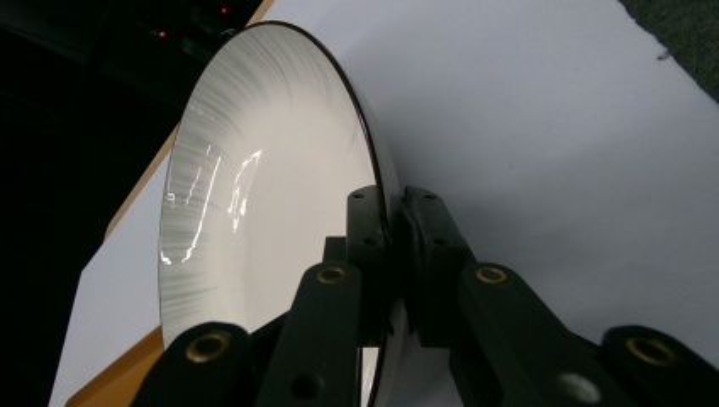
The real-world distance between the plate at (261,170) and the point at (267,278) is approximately 55 millimetres.
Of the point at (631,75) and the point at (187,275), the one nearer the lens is the point at (631,75).
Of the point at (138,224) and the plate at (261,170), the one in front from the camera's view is the plate at (261,170).
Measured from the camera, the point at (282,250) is 170 millimetres away.
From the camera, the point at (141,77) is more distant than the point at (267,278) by 1106 millimetres.
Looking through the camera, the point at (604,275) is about 95 millimetres away.
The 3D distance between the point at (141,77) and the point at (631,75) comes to 1499 millimetres.
